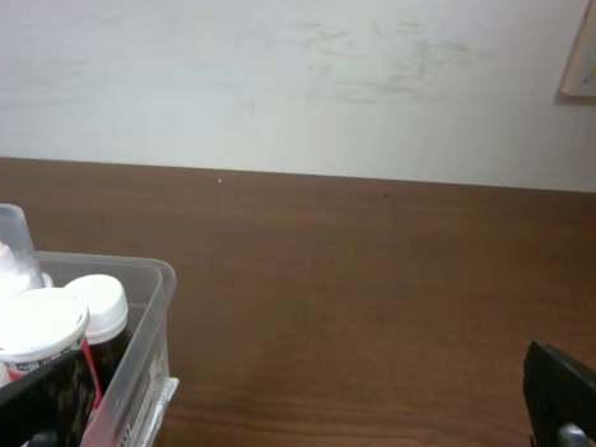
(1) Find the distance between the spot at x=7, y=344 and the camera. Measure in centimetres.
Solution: around 13.7 centimetres
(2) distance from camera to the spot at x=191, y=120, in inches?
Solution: around 23.6 inches
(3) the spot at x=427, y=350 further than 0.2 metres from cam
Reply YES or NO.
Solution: YES
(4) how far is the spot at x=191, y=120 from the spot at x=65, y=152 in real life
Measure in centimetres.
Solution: around 20.6 centimetres
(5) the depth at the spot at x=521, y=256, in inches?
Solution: around 18.2 inches
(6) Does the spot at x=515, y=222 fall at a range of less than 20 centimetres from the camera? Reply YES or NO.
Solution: NO
